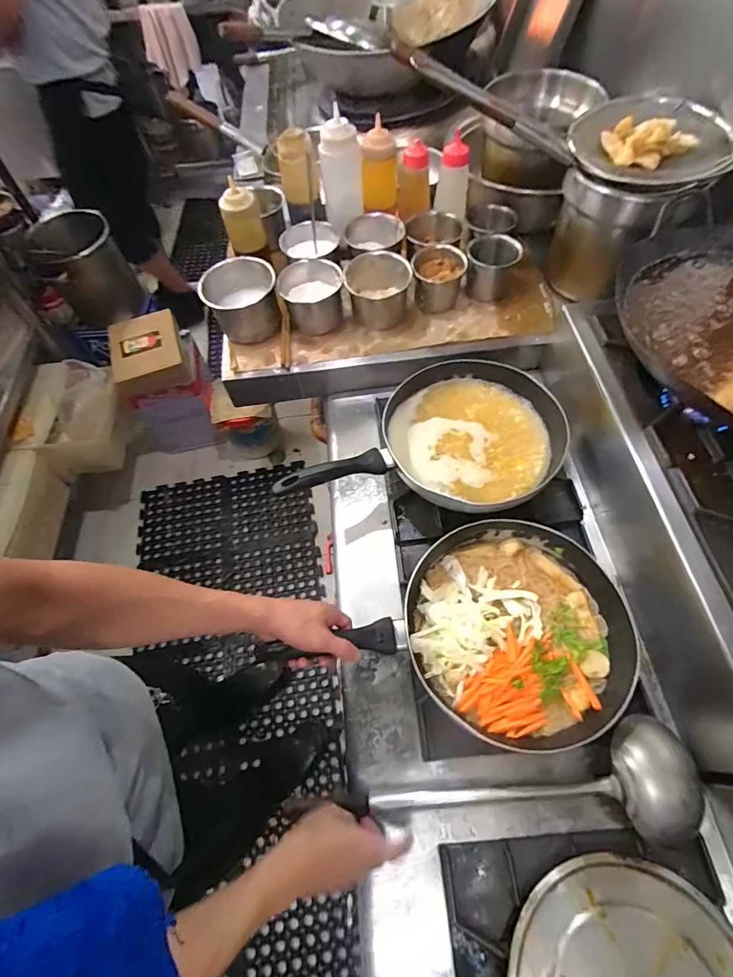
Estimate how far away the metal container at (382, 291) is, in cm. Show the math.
Edge pixels: (377, 252), (377, 331)
True size ≈ 15.1 cm
Apparent size = 331 − 252 = 79 px
Focal length ≈ 440 px
Distance = focal length × true size ÷ apparent size = 440 × 15.1 ÷ 79 = 84.1 cm
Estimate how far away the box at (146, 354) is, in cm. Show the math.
Edge pixels: (111, 364), (192, 345)
True size ≈ 26.8 cm
Apparent size = √((192 − 111)² + (364 − 345)²) = 83 px
Distance = focal length × true size ÷ apparent size = 440 × 26.8 ÷ 83 = 142.1 cm
